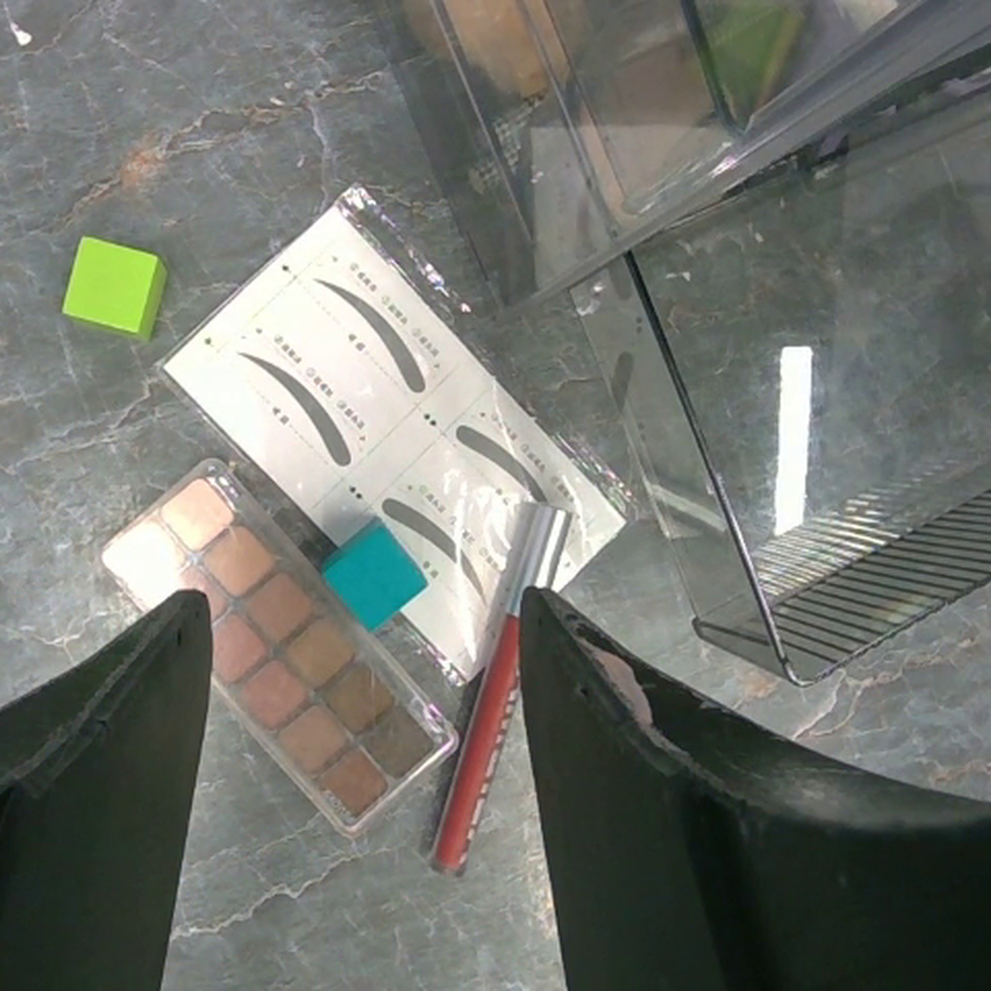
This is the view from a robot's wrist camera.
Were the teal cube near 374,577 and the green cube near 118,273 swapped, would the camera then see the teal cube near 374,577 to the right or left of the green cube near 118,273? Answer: left
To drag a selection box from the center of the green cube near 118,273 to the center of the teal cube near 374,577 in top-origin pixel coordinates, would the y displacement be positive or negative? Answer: positive
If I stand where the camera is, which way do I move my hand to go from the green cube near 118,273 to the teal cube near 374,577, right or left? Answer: right
